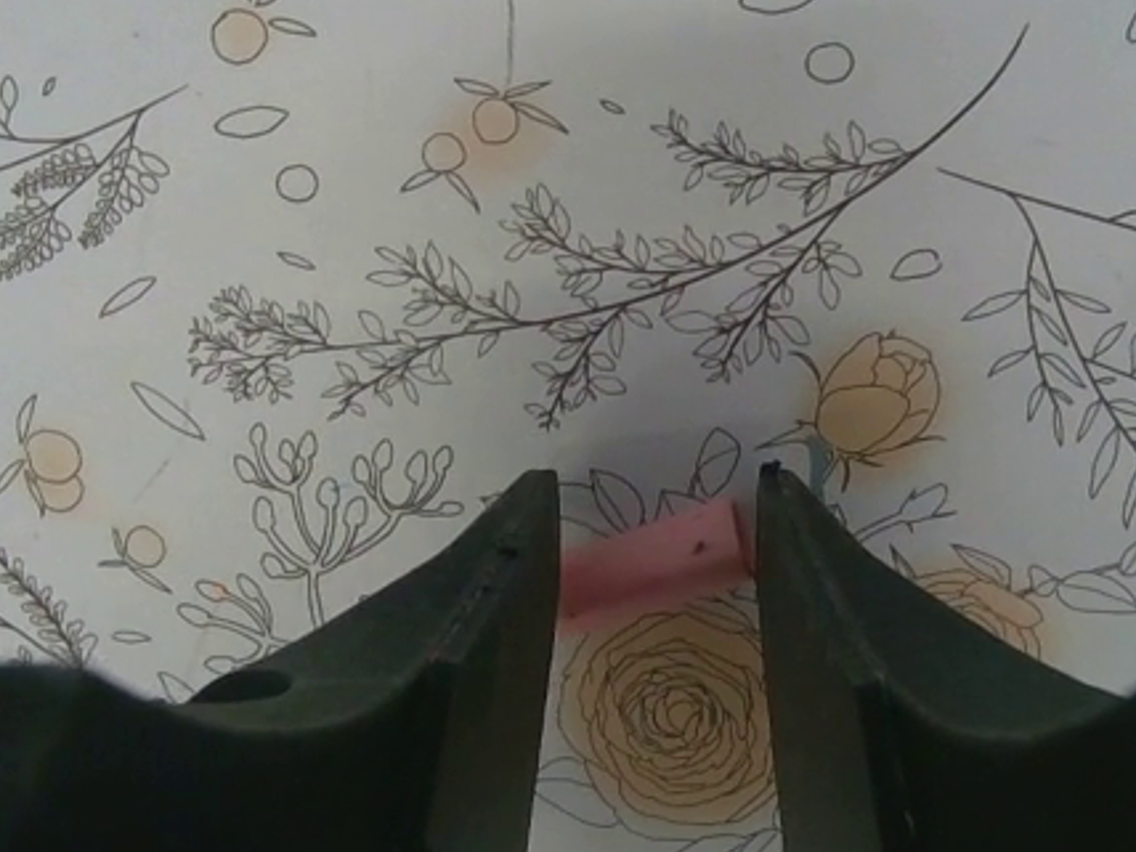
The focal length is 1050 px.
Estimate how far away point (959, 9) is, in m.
0.141
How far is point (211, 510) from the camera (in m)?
0.163
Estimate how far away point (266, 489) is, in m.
0.162
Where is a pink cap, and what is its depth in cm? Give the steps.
Pixel: (656, 564)
Opposite edges: (646, 524), (668, 604)
Apparent span = sqrt((668 - 646)**2 + (604 - 524)**2) = 83 px
Actual span ~ 1.2 cm
Depth = focal length * actual span / apparent span = 1050 * 1.2 / 83 = 15.2 cm
